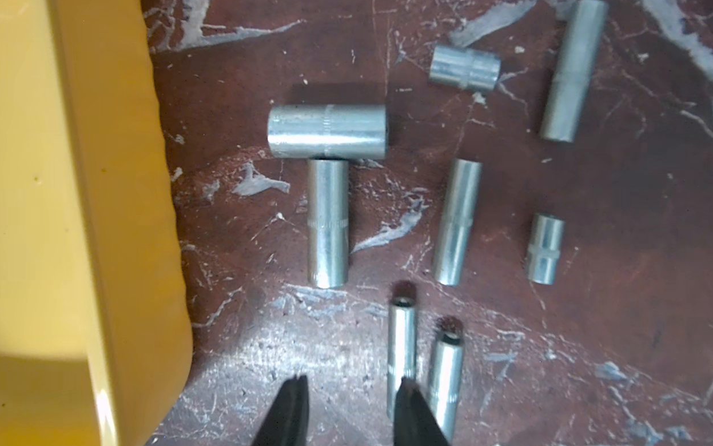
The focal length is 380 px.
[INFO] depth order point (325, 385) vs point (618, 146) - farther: point (325, 385)
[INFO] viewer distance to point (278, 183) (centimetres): 16.9
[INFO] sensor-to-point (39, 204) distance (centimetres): 18.4
